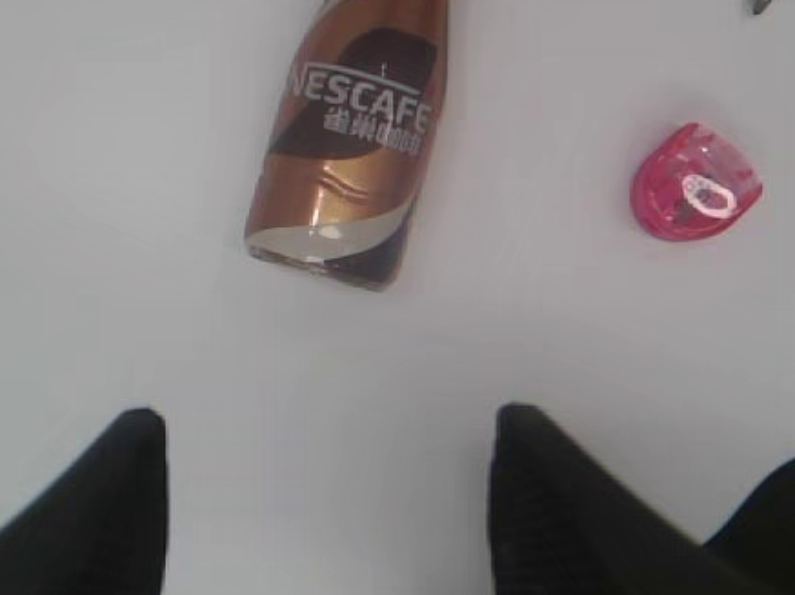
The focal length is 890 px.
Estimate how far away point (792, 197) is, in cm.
33.2
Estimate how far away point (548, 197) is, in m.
0.341
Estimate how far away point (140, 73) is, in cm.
35.9
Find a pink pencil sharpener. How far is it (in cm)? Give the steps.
Pixel: (695, 188)
Opposite edges: (651, 232), (734, 148)
Span in the image = sqrt((734 - 651)**2 + (232 - 148)**2) = 118 px
Real span ~ 4.2 cm
Depth = focal length * real span / span in the image = 890 * 4.2 / 118 = 31.7 cm
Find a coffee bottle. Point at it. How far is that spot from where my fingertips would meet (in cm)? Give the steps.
Where the fingertips would meet: at (326, 471), depth ~ 12.0 cm
Coffee bottle: at (359, 111), depth ~ 29.2 cm
Forward = object depth - fingertip depth = 29.2 - 12.0 = 17.2 cm
Right of the fingertips ~ 1.4 cm
Down from the fingertips ~ -7.2 cm
Distance = sqrt(forward**2 + right**2 + down**2) = sqrt(17.2**2 + 1.4**2 + (-7.2)**2) = 18.7 cm
